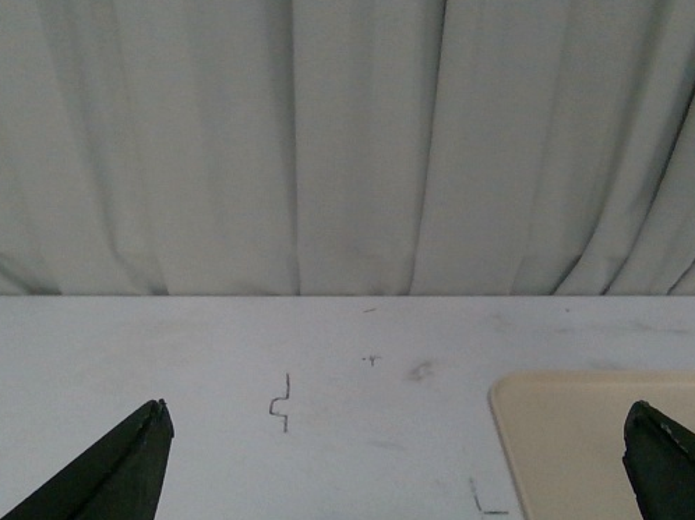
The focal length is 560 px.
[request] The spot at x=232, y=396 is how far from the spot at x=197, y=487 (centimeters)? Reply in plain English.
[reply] A string stretched from the spot at x=197, y=487 to the spot at x=232, y=396 would measure 9.6 centimeters.
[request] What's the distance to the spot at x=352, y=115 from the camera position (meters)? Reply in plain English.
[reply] Measured from the camera, the spot at x=352, y=115 is 0.487 meters away.
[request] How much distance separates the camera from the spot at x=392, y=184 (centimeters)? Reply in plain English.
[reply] The camera is separated from the spot at x=392, y=184 by 52.7 centimeters.
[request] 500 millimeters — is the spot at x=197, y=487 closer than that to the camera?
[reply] Yes
